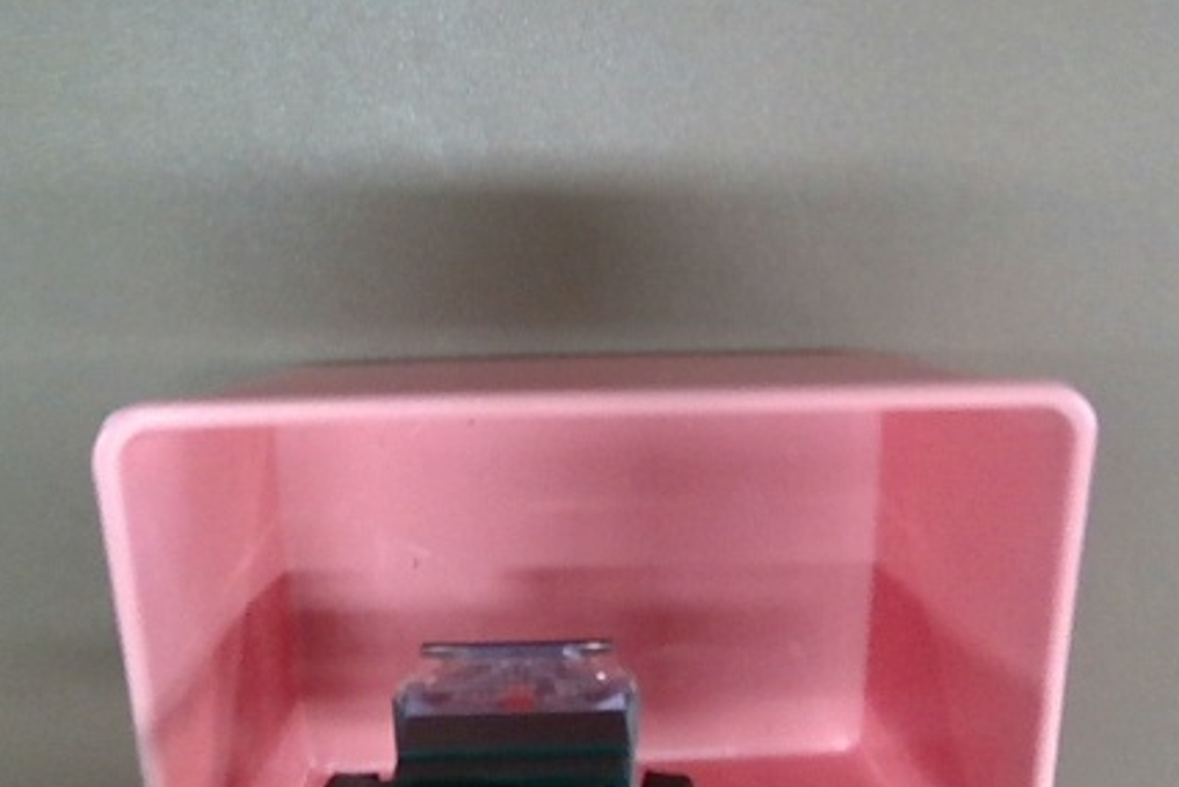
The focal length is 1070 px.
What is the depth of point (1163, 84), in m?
0.22
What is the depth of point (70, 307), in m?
0.21
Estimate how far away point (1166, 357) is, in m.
0.23
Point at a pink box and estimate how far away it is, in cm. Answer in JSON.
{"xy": [818, 545], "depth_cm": 23.5}
